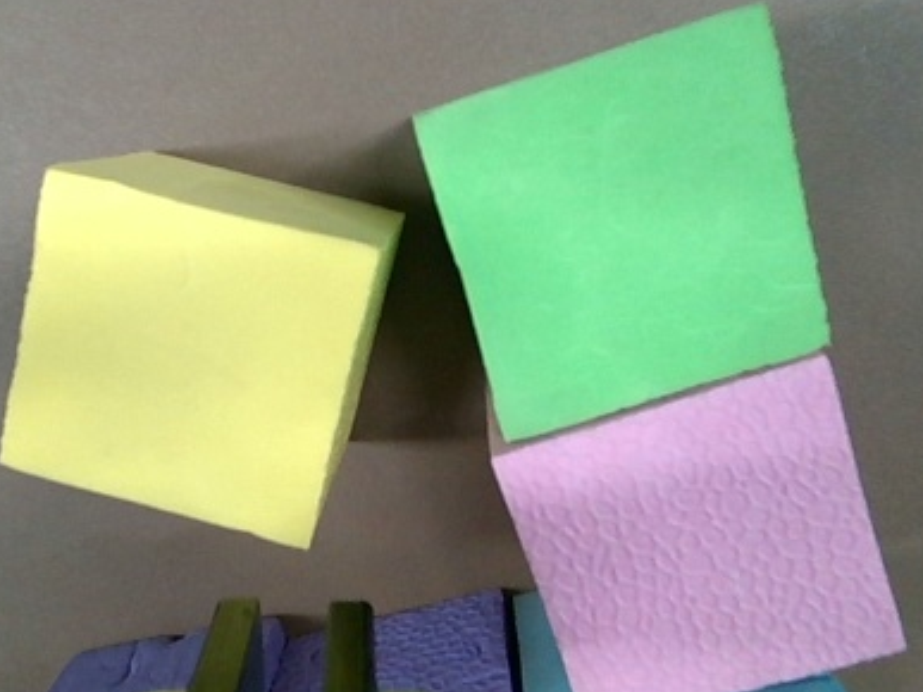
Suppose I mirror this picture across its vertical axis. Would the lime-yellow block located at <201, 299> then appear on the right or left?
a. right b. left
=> a. right
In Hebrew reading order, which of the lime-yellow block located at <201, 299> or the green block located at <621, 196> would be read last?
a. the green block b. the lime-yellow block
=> b. the lime-yellow block
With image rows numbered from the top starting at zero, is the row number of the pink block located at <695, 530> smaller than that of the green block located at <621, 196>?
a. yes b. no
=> b. no
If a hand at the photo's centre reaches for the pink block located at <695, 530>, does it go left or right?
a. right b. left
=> a. right
